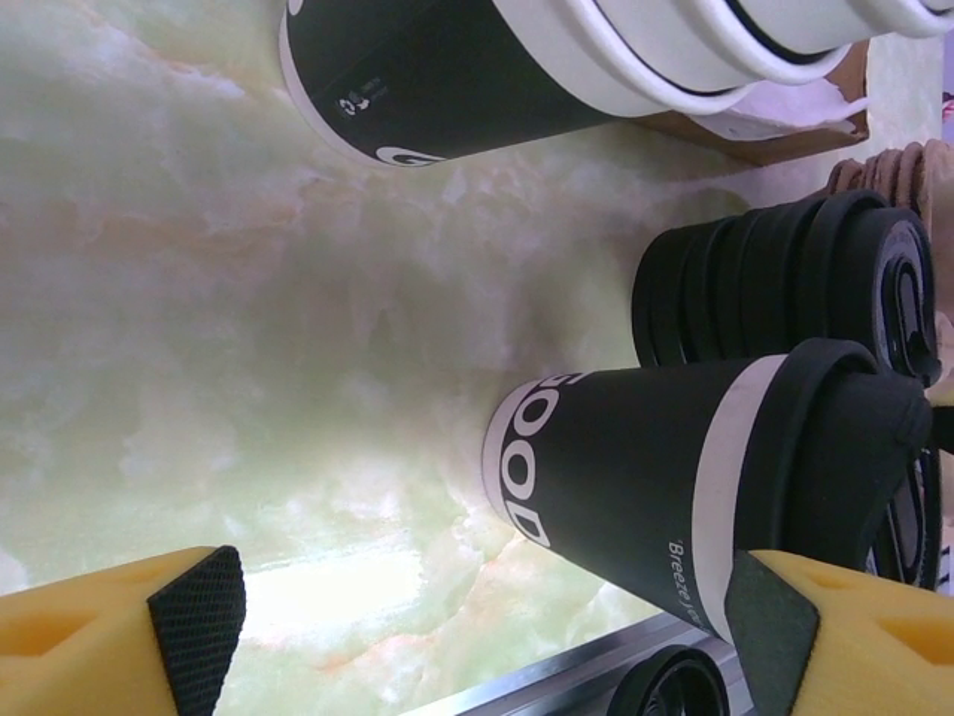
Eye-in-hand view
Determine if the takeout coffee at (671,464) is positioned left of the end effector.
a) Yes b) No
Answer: b
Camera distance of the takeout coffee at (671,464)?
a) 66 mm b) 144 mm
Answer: b
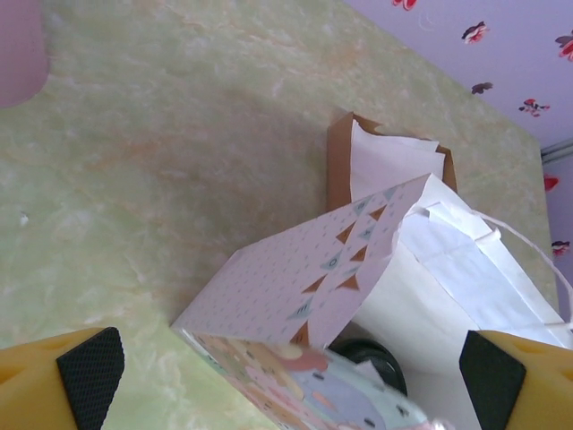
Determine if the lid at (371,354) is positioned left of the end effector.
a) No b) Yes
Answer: a
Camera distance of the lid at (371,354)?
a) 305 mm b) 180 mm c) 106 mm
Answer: a
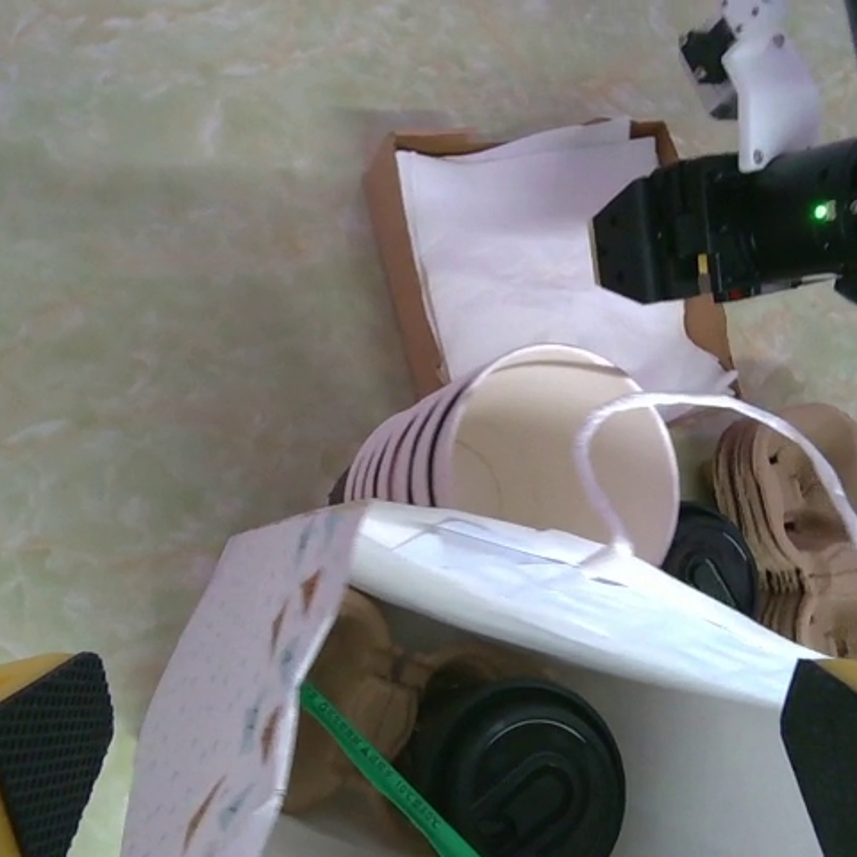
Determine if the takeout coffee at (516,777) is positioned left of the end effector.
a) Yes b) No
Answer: b
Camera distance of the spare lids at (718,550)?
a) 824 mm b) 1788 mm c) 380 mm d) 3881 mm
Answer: c
